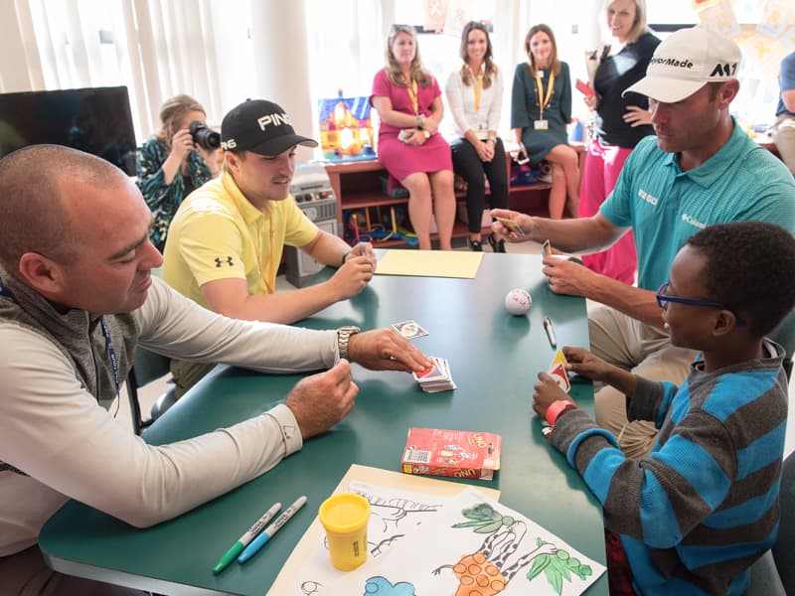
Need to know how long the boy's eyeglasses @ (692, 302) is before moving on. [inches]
6.0 in
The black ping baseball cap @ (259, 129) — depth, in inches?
72.7 in
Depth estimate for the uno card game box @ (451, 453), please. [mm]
1294 mm
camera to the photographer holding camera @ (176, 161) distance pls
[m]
2.904 m
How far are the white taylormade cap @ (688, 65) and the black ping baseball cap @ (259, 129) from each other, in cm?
93.7 cm
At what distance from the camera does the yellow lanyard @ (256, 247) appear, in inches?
76.6 in
